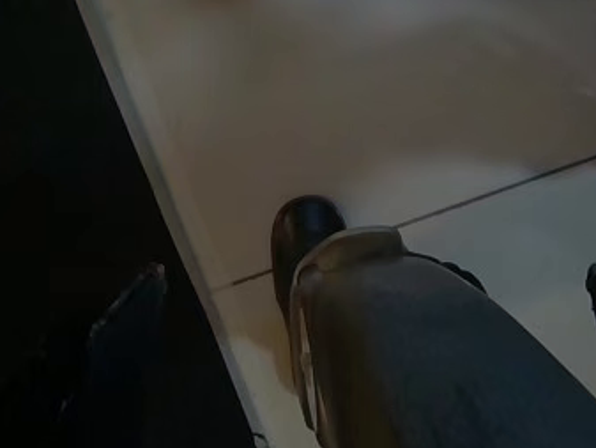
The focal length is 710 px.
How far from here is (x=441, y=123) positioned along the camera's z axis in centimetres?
60.7

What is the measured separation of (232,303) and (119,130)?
0.18m

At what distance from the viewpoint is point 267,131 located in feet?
1.97

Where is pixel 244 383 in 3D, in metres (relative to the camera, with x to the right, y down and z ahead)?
(-0.047, 0.142, 0.636)

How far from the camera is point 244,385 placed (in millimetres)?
637

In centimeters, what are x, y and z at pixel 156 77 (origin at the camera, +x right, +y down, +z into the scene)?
(-11.5, -12.1, 58.6)

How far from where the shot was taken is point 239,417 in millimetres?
636

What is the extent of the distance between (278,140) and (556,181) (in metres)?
0.25

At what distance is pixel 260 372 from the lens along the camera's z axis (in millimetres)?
637

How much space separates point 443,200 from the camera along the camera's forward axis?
2.034 feet

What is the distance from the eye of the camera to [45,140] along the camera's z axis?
586 mm

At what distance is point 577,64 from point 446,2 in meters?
0.13

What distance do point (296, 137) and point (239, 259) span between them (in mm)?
116

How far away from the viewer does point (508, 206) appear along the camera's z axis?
62.4 centimetres

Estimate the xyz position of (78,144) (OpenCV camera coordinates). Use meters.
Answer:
(-0.179, -0.066, 0.588)

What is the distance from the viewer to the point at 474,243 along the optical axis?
628 millimetres

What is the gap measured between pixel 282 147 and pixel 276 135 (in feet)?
0.04

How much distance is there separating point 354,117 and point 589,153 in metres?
0.21
